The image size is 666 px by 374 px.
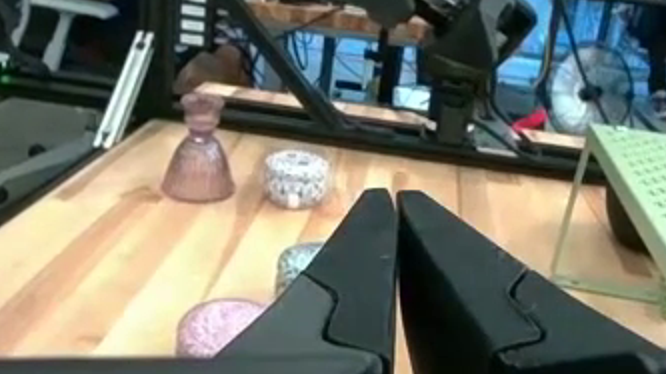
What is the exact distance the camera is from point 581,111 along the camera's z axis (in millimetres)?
3328

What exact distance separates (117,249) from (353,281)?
476mm

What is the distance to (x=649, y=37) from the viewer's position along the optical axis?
11.667 feet

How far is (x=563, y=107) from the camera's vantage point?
131.21 inches

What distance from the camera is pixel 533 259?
22.51 inches

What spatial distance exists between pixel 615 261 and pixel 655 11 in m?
3.48

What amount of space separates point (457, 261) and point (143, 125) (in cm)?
73.9

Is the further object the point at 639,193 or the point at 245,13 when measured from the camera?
the point at 245,13

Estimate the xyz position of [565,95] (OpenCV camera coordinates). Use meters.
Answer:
(1.221, -0.485, 3.351)

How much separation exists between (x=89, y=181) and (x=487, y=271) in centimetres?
59.6

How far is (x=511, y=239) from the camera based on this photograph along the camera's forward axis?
60.3 cm

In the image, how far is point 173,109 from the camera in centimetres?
79.1

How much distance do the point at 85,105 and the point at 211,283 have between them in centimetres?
43.6

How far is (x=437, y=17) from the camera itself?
0.42 metres

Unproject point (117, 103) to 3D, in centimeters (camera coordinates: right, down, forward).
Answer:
(-24.1, -9.5, 72.2)

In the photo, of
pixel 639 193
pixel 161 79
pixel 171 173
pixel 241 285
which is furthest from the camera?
pixel 161 79

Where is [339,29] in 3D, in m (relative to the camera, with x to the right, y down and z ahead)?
(0.017, -0.430, 1.729)

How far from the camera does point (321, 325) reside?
0.07 m

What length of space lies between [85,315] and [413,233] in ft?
1.30

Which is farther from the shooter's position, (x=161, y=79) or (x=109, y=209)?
(x=161, y=79)

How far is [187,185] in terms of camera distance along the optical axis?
0.60 m

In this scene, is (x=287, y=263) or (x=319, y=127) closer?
(x=287, y=263)

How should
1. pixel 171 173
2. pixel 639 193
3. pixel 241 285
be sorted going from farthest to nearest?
pixel 171 173 → pixel 241 285 → pixel 639 193
